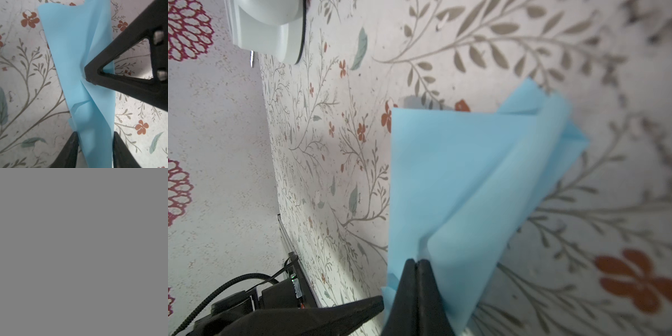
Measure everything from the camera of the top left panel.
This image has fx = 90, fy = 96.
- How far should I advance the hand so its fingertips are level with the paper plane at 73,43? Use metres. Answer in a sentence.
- The forward distance from the fingertips along the gripper's axis to the paper plane at 73,43 is 0.049 metres.
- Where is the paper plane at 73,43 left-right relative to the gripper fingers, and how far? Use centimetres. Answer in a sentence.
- In the left-right direction, the paper plane at 73,43 is displaced from the claw by 2.2 centimetres to the left.
